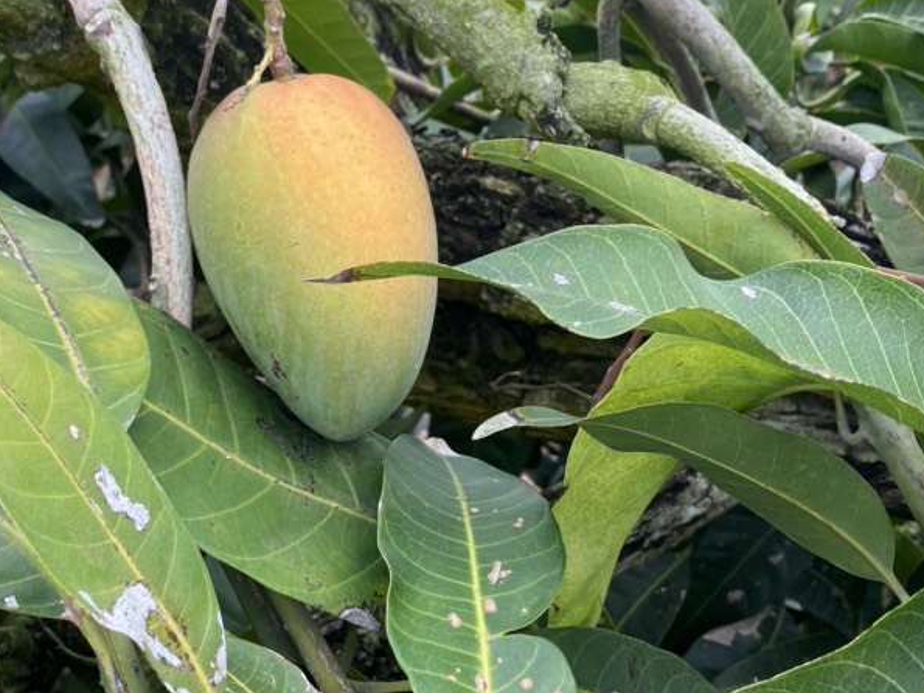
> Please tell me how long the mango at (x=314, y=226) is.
~119 millimeters
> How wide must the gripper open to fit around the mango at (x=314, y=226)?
~77 millimeters
